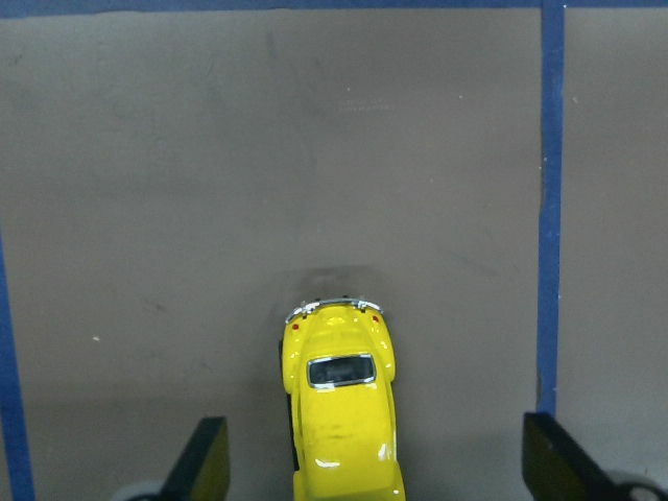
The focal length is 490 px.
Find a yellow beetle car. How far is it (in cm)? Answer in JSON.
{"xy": [337, 352], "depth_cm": 18.3}
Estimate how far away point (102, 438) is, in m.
0.21
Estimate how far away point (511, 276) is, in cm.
22.0
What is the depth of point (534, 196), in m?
0.22
